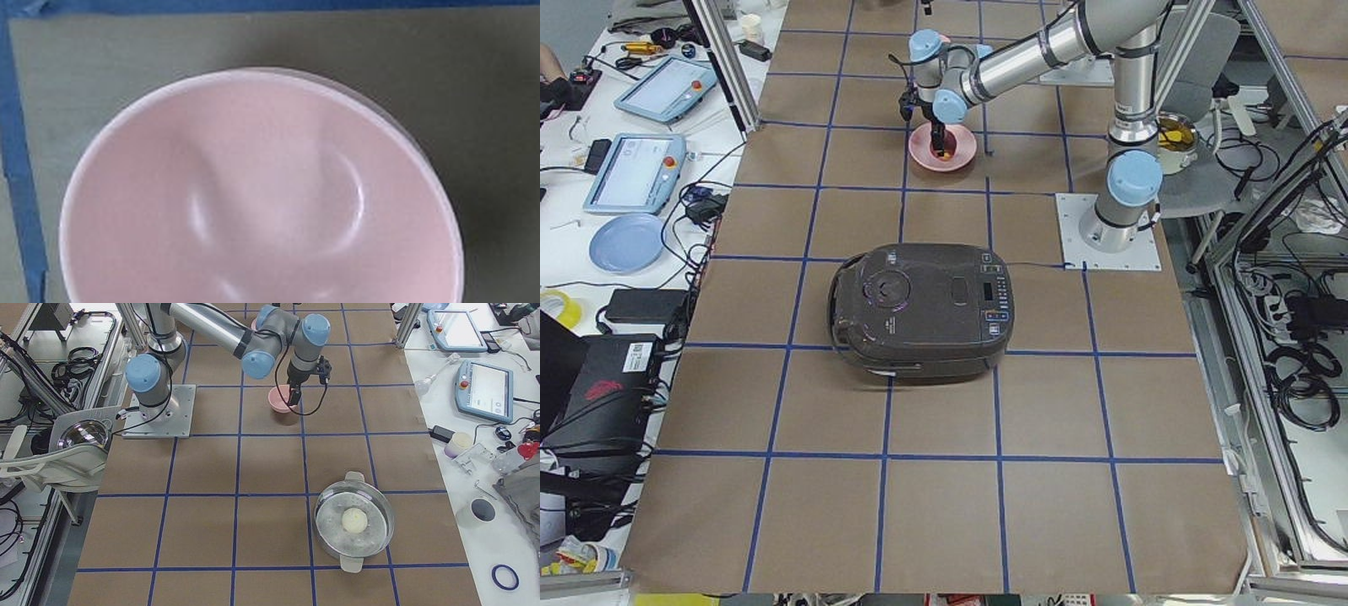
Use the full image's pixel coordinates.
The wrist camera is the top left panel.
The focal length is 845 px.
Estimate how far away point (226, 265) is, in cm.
29.8
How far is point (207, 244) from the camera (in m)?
0.295
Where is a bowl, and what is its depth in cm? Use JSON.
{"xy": [260, 252], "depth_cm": 29.9}
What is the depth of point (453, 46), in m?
0.275
